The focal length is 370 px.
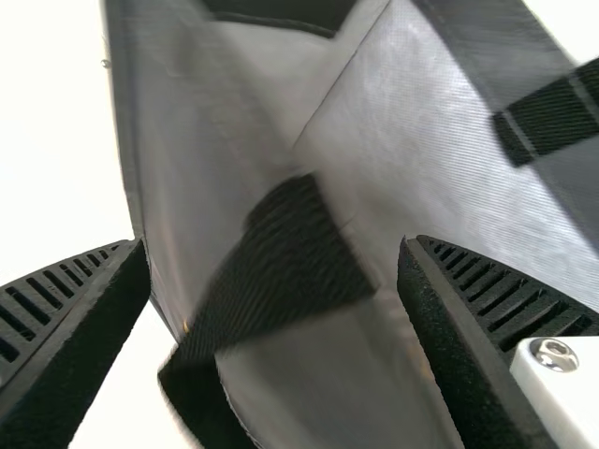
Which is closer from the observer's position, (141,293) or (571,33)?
(141,293)

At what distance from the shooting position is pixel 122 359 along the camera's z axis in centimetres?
39.2

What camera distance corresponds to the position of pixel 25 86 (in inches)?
18.33

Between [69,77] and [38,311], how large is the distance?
21.10 inches

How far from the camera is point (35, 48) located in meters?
0.491

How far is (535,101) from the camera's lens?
166 mm

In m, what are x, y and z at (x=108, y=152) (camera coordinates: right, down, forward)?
(-0.250, -0.094, 0.475)

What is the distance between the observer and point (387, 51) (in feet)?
0.687

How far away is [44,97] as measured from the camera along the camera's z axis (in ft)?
1.540

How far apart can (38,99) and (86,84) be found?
0.205 feet

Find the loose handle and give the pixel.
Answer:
(282, 263)

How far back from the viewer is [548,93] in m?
0.161

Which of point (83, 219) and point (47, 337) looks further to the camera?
point (83, 219)

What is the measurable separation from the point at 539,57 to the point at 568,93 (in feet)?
0.065

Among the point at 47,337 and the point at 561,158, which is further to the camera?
the point at 561,158

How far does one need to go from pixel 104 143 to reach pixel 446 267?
19.51 inches

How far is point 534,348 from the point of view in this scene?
0.206ft

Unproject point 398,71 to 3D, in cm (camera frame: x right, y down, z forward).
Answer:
(5.6, -8.7, 20.8)
